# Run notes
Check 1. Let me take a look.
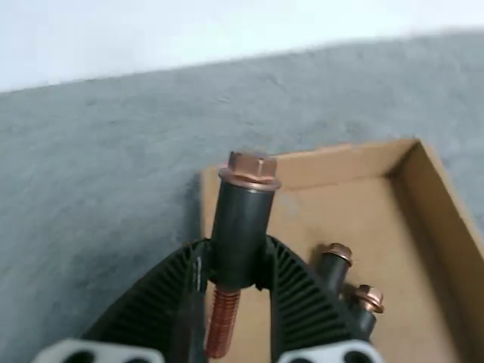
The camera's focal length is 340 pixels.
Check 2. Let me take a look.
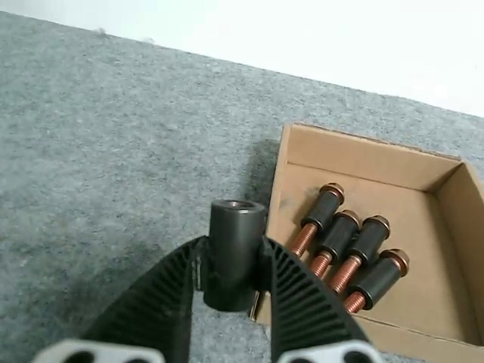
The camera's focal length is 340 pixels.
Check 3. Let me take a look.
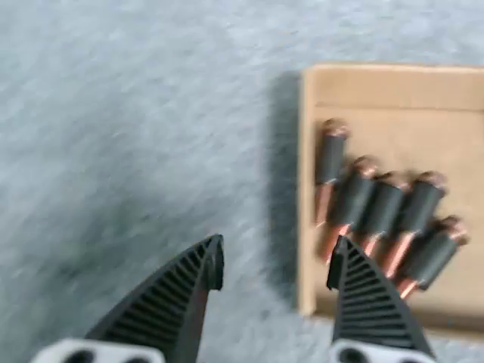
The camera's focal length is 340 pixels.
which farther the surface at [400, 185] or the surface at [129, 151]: surface at [129, 151]
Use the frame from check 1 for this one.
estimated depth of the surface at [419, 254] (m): 0.24
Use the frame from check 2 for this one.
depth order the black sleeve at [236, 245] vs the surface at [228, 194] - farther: surface at [228, 194]
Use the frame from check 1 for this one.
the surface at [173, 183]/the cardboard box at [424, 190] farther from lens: surface at [173, 183]
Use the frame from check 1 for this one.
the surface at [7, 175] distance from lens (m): 0.32
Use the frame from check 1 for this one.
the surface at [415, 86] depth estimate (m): 0.35
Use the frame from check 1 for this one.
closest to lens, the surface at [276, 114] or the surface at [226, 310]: surface at [226, 310]
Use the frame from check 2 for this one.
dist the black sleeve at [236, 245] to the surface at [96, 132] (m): 0.24
